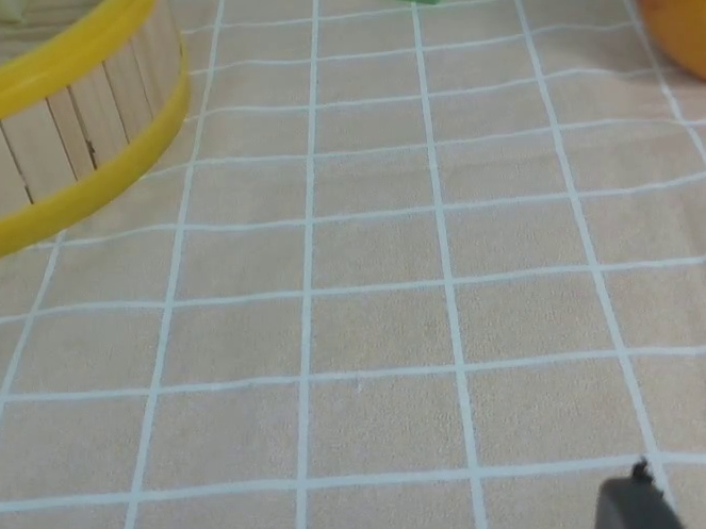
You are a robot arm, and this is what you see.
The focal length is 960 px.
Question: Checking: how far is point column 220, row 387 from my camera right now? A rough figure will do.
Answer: 31cm.

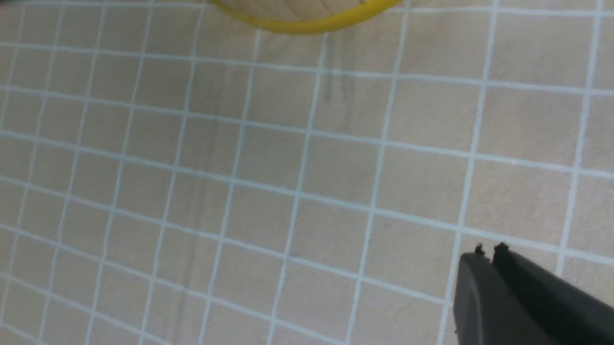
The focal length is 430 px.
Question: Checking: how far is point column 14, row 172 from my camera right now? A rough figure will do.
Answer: 37cm.

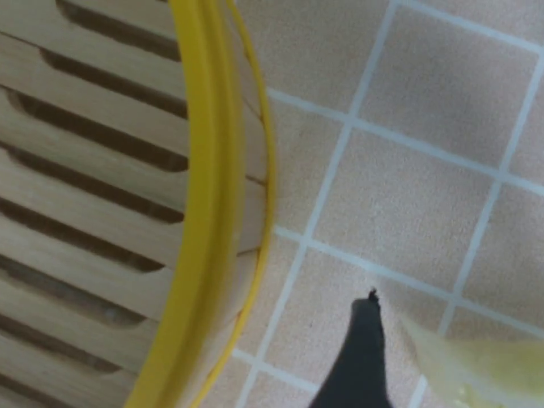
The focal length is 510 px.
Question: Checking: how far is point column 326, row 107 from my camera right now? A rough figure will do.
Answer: 18cm.

